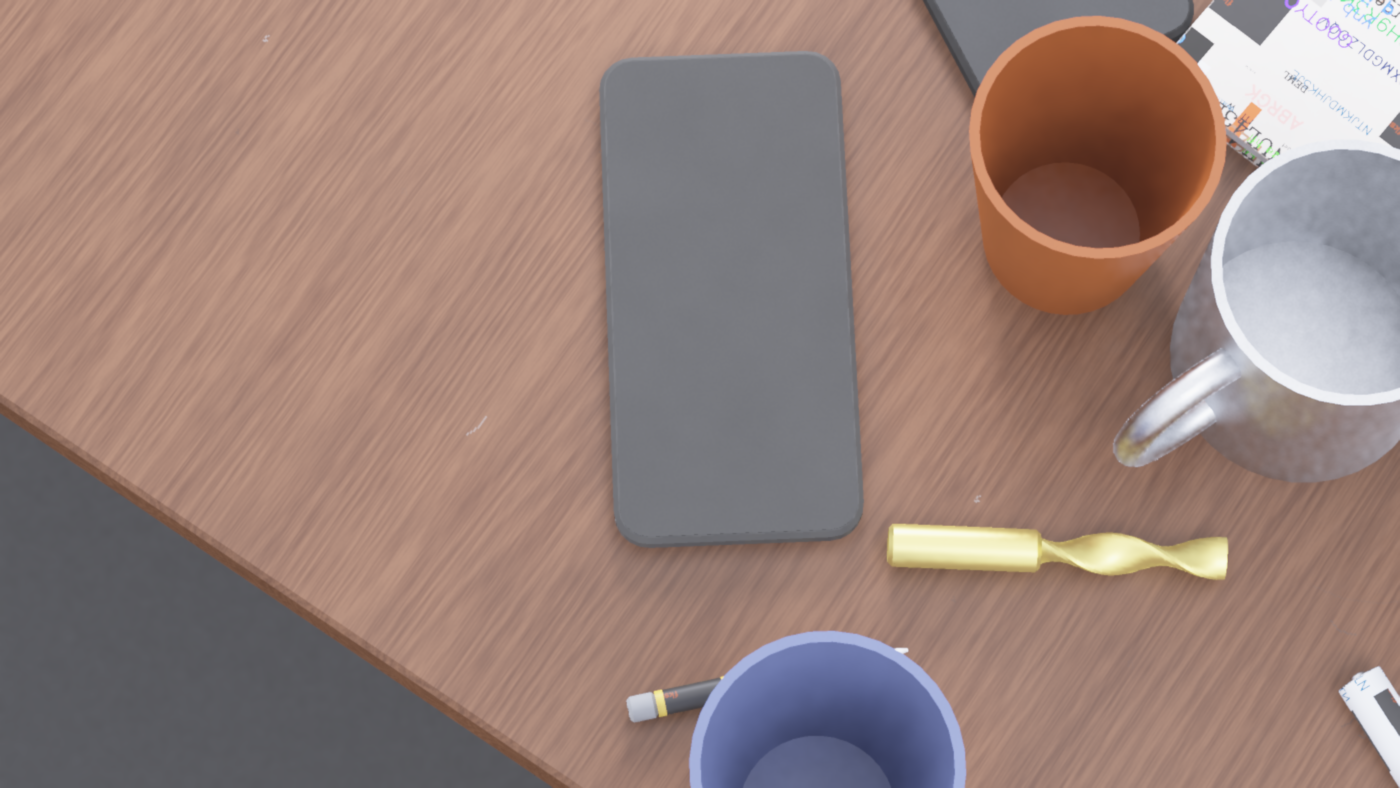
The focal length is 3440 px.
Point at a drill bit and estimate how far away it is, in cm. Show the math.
Pixel: (1040, 550)
Edge pixels: (887, 544), (1226, 558)
Apparent span = √((1226 − 887)² + (558 − 544)²) = 339 px
Actual span ≈ 10.2 cm
Depth = focal length × actual span / apparent span = 3440 × 10.2 / 339 = 103.5 cm
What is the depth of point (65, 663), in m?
1.846
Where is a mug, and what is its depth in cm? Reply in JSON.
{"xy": [1298, 316], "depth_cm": 106.5}
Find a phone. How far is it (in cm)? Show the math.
Pixel: (729, 300)
Edge pixels: (721, 54), (740, 543)
Apparent span = √((740 − 721)² + (543 − 54)²) = 489 px
Actual span ≈ 15.8 cm
Depth = focal length × actual span / apparent span = 3440 × 15.8 / 489 = 111.1 cm
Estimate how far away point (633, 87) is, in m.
1.080
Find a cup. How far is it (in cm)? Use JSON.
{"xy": [1090, 158], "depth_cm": 107.3}
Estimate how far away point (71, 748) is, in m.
1.834
